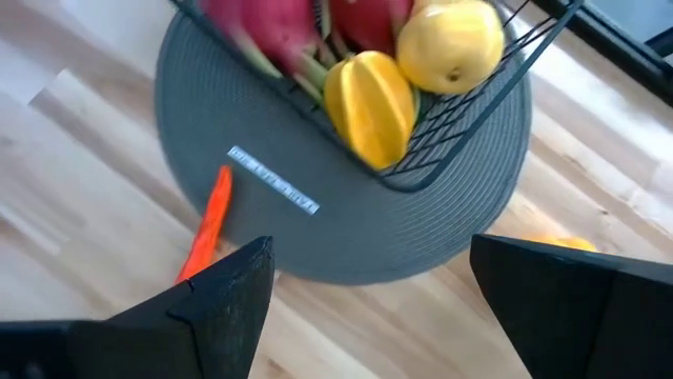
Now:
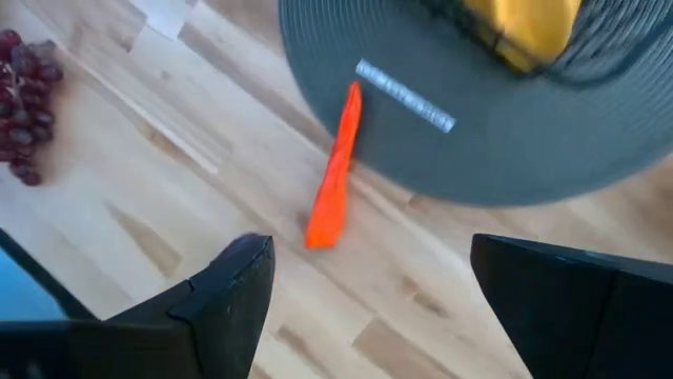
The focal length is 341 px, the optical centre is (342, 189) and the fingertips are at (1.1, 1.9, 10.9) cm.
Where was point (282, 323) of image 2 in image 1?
out of view
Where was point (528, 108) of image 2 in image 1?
[377, 200]
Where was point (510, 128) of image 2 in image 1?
[364, 216]
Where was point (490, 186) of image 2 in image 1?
[348, 265]
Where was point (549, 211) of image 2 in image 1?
[396, 288]
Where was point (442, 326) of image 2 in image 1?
out of view
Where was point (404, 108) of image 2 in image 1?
[272, 191]
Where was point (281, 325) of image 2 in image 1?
out of view
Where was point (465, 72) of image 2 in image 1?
[327, 165]
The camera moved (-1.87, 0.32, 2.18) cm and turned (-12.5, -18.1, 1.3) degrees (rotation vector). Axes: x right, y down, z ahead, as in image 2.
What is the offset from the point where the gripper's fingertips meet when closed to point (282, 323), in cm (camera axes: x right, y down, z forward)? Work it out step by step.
Same point in image 1: out of view, so can't triangulate
Depth by eye ~ 34.0 cm
Right of the camera ~ -6.1 cm
Down from the camera ~ 13.5 cm
From the fingertips = (right, down, depth) - fingertips = (-6.1, 13.5, 34.0) - (1.1, 1.9, 10.9) = (-7.2, 11.6, 23.1) cm
Between the fingers? no
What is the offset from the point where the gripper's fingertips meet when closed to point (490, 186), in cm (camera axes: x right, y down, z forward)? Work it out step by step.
Same point in image 1: (348, 265)
Lens distortion: small
Without the rotation = (348, 265) rotated by (12.5, 18.1, -1.3) degrees = (460, 190)
Parallax in x = 460 - 490 = -30 px
Pixels from centre = 460 - 342 = 118 px
Depth = (focal length * move right - pixels from centre * move ahead) / parallax = (341 * (-1.87) - 118 * 2.18) / (-30) = (-637.67 - 257.24) / (-30) = -894.91 / (-30) = 29.8 cm
Right of the camera = (x - centre x) * depth / focal length = (490 - 342) * 29.8 / 341 = 12.9 cm
Down from the camera = (y - centre y) * depth / focal length = (186 - 189) * 29.8 / 341 = -0.3 cm
From the fingertips = (right, down, depth) - fingertips = (12.9, -0.3, 29.8) - (1.1, 1.9, 10.9) = (11.8, -2.2, 18.9) cm
Between the fingers? no
